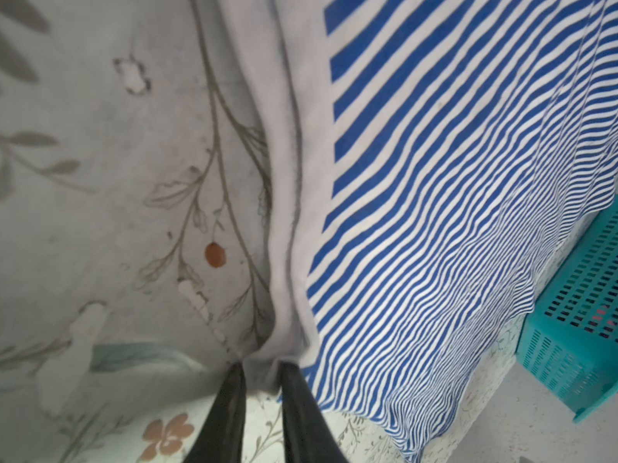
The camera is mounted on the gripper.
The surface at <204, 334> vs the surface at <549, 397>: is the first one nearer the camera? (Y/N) Y
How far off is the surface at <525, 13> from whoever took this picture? approximately 12.1 centimeters
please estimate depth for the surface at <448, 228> approximately 15.5 centimeters
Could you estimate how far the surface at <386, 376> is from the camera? approximately 18.2 centimeters
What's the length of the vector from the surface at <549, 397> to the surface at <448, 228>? approximately 74.5 centimeters
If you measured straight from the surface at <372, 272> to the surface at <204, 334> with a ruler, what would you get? approximately 7.7 centimeters
